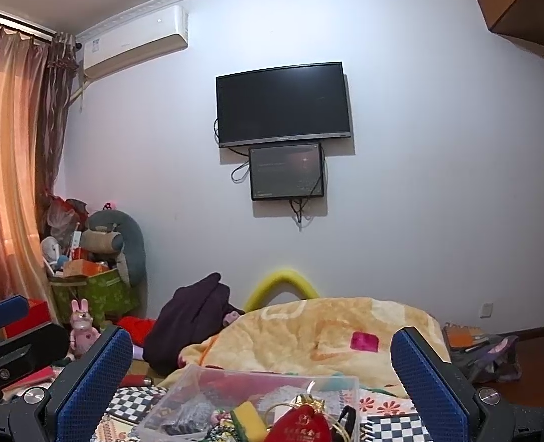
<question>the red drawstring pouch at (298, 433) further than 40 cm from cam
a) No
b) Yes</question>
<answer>a)</answer>
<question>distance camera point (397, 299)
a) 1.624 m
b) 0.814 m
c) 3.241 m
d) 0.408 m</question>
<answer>a)</answer>
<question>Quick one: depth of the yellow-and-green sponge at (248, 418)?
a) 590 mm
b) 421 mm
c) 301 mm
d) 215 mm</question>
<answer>c)</answer>
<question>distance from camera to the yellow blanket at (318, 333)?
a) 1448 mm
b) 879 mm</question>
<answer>b)</answer>
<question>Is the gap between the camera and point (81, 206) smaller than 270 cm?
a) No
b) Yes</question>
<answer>b)</answer>
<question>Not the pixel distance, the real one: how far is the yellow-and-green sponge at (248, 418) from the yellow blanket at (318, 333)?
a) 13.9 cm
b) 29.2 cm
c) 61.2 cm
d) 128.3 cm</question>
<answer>c)</answer>
